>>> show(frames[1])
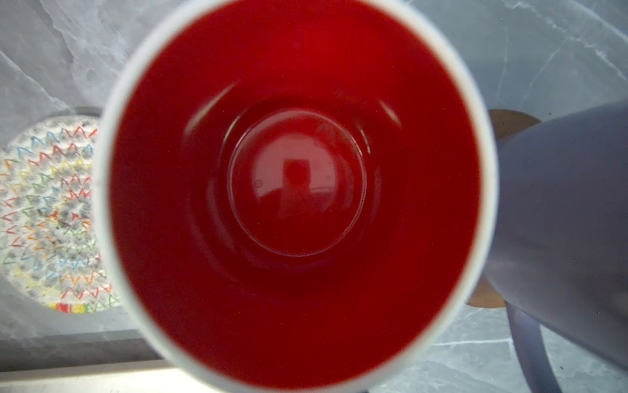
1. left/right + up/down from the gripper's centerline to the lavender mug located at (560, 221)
7.8 centimeters right, then 4.9 centimeters up
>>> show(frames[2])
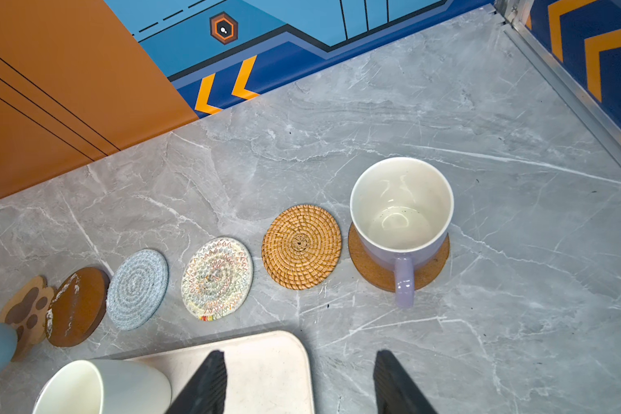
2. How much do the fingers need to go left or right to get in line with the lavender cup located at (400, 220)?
11.3 centimeters right
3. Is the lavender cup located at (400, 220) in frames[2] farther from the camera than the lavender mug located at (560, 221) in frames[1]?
yes
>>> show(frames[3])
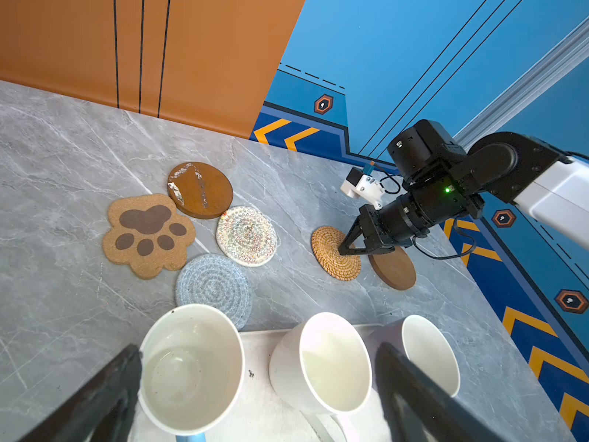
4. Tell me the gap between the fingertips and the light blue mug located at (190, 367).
21.7 centimeters
